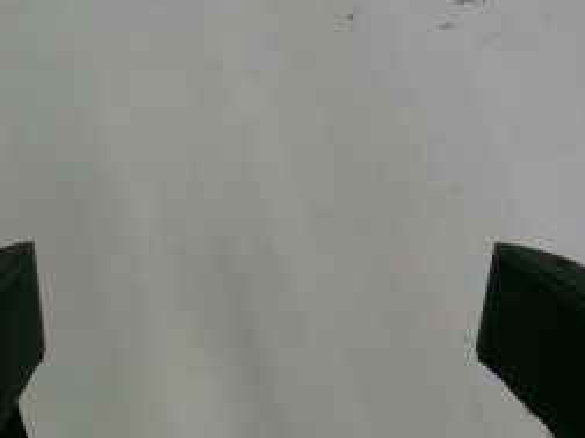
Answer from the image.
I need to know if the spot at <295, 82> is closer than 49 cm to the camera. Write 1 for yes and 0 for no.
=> 1
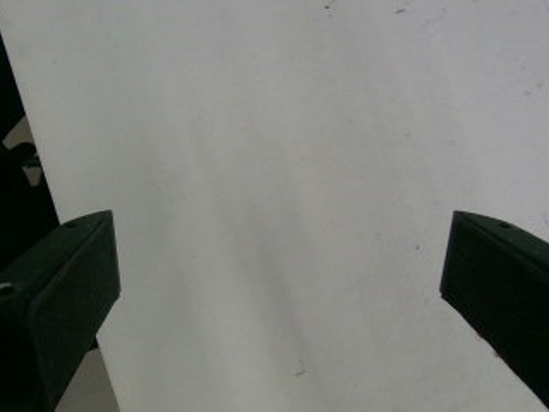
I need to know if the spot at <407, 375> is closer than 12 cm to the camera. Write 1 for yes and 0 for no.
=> 0
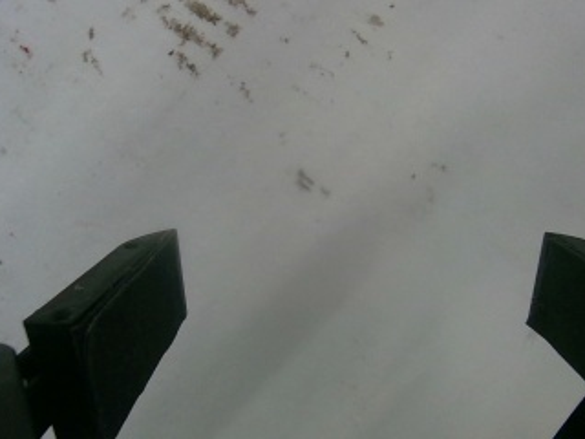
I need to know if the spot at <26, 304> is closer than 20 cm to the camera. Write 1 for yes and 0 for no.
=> 1
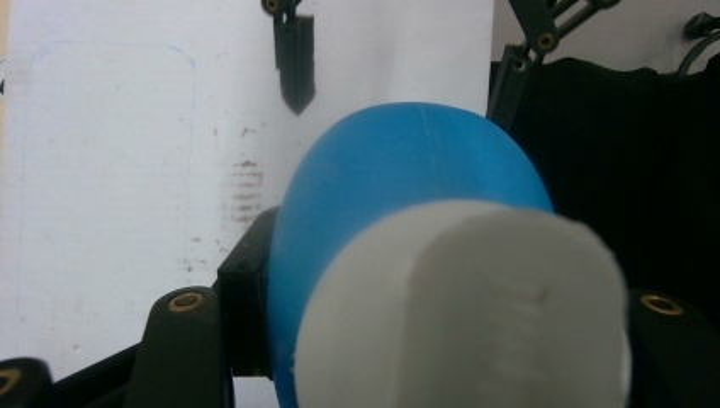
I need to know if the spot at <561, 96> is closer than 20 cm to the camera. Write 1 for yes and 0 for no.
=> 0
